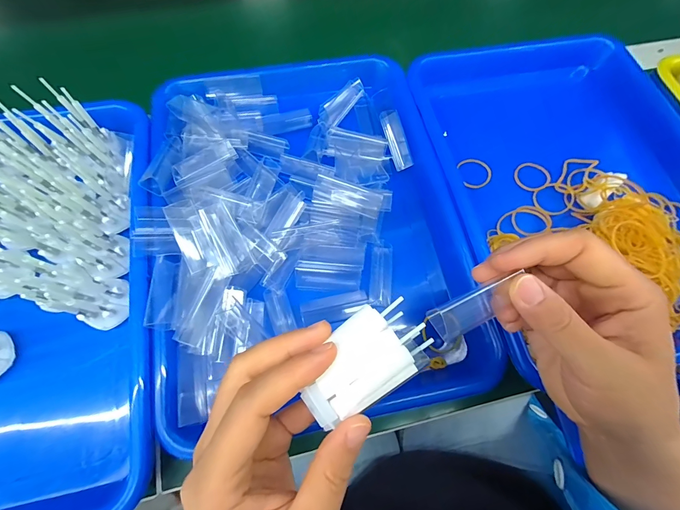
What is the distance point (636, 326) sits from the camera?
155 mm

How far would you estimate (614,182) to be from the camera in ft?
0.956

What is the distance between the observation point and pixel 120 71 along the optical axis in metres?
0.529

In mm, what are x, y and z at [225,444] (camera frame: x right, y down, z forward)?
(-47, 78, 134)

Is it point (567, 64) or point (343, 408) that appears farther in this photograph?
point (567, 64)

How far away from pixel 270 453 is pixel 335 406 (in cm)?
5.9

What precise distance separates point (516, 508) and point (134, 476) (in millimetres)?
279

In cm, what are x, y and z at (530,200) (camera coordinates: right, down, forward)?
(17.8, -5.1, 30.4)

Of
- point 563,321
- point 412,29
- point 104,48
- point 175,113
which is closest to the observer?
point 563,321

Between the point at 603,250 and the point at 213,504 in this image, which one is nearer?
the point at 213,504

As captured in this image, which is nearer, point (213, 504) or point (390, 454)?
point (213, 504)

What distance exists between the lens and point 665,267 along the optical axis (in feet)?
0.817

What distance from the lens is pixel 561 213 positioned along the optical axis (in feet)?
0.967

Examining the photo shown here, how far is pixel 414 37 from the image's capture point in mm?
1351

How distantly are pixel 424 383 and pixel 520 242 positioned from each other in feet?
0.456

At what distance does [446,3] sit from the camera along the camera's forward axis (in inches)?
46.44

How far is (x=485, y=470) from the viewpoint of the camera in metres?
0.324

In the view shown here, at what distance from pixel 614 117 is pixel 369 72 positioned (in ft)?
0.885

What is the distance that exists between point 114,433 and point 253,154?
24.2 centimetres

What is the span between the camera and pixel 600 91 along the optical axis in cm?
35.4

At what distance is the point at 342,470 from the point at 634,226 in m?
0.287

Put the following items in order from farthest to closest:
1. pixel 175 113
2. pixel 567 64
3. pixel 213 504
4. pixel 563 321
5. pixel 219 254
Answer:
1. pixel 567 64
2. pixel 175 113
3. pixel 219 254
4. pixel 563 321
5. pixel 213 504

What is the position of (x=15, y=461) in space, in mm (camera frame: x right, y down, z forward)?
(-218, 139, 218)
